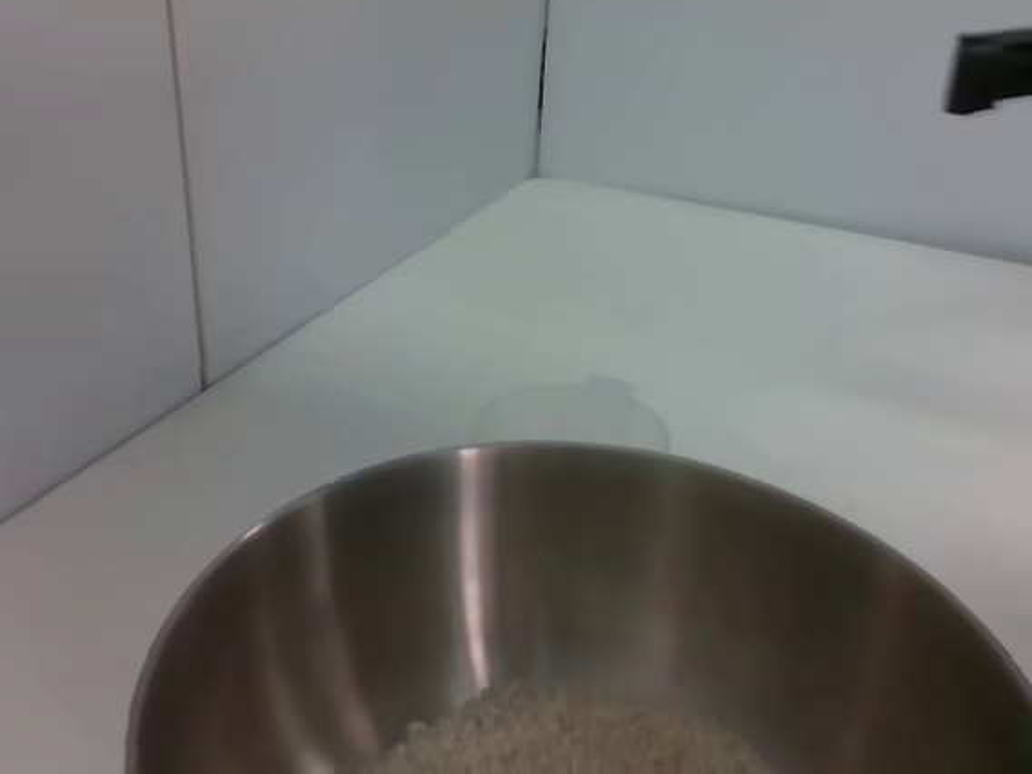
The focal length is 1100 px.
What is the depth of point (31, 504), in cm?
48.7
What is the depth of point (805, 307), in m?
0.669
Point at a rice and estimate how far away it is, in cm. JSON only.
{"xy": [516, 729], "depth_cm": 36.7}
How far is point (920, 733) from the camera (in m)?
0.310
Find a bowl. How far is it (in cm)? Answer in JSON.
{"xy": [436, 578], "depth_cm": 37.2}
